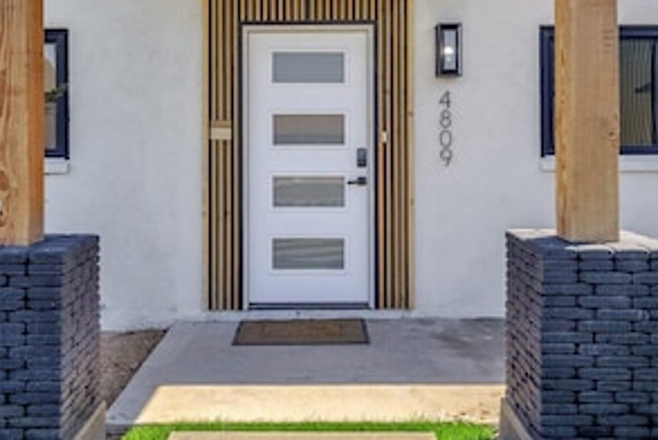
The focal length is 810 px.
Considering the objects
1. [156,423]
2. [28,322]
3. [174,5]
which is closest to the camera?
[28,322]

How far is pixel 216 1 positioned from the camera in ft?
20.2

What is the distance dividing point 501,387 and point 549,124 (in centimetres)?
246

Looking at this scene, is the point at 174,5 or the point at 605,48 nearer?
the point at 605,48

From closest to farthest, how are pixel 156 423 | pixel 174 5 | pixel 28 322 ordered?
1. pixel 28 322
2. pixel 156 423
3. pixel 174 5

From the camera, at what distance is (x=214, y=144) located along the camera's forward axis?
20.6 feet

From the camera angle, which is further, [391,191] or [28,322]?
[391,191]

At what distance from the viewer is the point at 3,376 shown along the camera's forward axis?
330 centimetres

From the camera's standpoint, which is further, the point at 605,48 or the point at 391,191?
the point at 391,191

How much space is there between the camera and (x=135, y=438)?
12.8 ft

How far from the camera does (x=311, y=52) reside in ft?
20.7

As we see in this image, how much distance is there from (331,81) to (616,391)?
12.1 ft

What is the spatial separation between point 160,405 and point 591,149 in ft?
8.41

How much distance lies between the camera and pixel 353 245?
6459 mm

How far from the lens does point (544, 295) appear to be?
3.30 meters

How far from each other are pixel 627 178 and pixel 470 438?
3198 millimetres

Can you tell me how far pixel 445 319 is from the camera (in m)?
6.29

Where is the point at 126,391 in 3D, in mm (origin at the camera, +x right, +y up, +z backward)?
(-1127, -944, -4619)

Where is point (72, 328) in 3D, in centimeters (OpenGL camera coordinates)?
(-109, -45, -349)

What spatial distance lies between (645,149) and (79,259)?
4.56 meters

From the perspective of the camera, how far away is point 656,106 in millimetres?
6286

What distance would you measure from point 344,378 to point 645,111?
333 cm

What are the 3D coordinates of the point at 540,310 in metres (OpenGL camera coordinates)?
(0.85, -0.36, -3.33)
